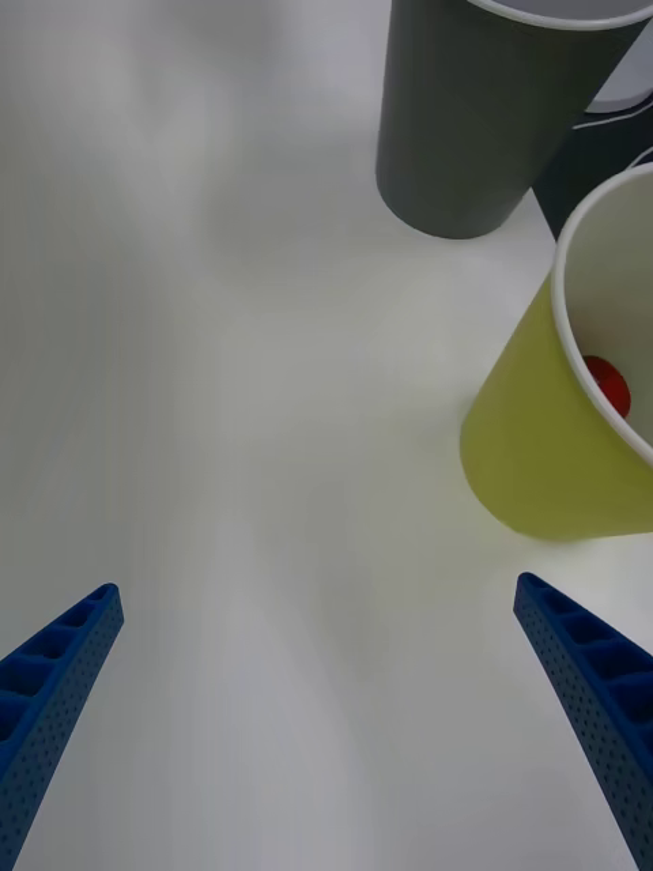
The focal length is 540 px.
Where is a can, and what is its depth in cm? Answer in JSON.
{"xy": [611, 383], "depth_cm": 43.6}
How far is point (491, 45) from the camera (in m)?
0.365
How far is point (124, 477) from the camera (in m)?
0.444
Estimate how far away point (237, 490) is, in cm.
45.2
